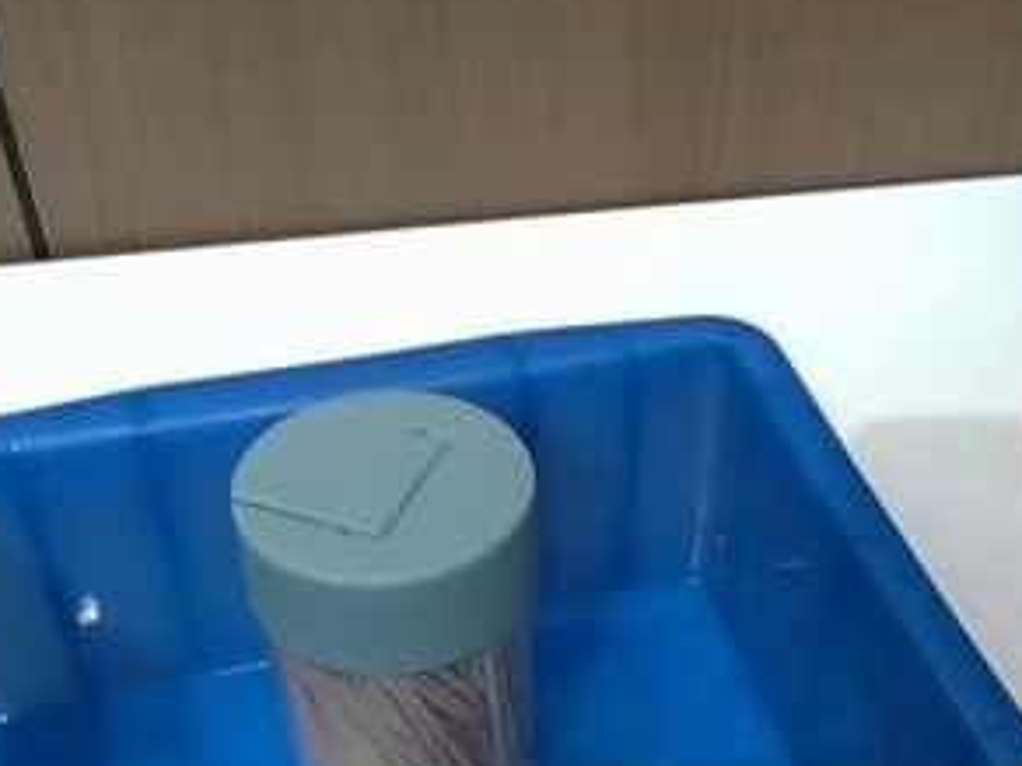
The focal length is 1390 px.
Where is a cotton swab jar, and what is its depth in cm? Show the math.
Location: (386, 508)
Endpoints: (264, 631), (526, 631)
Span in pixels = 526 - 264 = 262 px
Real span: about 4.1 cm
Depth = focal length * real span / span in pixels = 1390 * 4.1 / 262 = 21.8 cm
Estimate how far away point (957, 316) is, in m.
0.429
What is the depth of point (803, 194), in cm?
48.3
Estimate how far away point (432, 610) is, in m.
0.209
